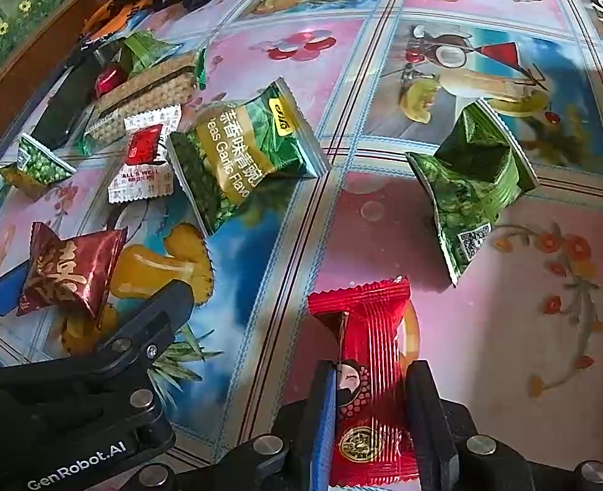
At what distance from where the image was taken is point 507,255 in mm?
133

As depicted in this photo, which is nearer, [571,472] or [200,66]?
[571,472]

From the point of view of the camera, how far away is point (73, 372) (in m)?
0.10

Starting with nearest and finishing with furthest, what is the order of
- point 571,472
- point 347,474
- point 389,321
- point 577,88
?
point 571,472
point 347,474
point 389,321
point 577,88

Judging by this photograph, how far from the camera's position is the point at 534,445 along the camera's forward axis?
97 millimetres

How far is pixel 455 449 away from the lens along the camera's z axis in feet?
0.22

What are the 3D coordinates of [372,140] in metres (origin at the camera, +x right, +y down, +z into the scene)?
(0.033, -0.051, 0.177)

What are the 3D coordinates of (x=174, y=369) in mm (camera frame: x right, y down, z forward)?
(-55, 50, 148)

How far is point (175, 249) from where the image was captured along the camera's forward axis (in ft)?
0.58

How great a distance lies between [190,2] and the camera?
0.33 m

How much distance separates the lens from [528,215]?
0.14 meters

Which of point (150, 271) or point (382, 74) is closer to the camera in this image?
point (150, 271)

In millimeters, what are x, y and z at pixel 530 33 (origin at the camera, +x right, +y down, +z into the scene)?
(150, -153, 199)

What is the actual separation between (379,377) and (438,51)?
197 millimetres

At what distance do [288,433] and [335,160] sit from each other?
12.7 cm

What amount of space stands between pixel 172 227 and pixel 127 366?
91 mm

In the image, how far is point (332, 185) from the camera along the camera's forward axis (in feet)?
0.56

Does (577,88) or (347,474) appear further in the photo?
(577,88)

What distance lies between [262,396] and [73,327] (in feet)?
0.39

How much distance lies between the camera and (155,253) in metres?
0.18

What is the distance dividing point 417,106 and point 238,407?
164 mm

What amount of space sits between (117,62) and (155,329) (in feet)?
0.90

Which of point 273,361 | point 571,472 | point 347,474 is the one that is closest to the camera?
point 571,472
